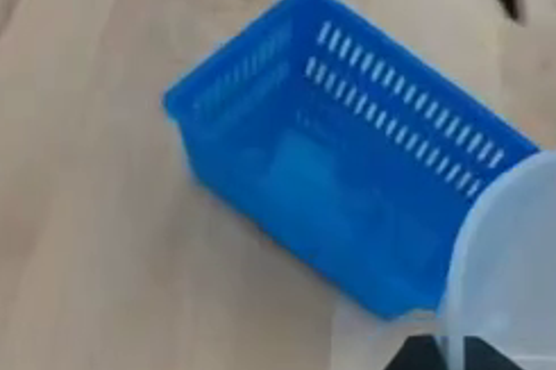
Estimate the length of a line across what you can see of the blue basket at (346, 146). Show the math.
Real size ≈ 11.6 cm
Edge pixels: (273, 238), (410, 54)
Size in the image = √((410 - 273)² + (238 - 54)²) = 229 px
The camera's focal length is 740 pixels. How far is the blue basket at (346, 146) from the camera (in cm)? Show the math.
Depth = focal length × real size / size in the image = 740 × 11.6 / 229 = 37.5 cm
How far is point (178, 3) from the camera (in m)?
0.414
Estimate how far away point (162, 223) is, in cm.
35.0
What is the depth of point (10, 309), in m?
0.312
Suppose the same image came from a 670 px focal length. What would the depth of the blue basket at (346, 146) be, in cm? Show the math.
Depth = focal length × real size / size in the image = 670 × 11.6 / 229 = 33.9 cm
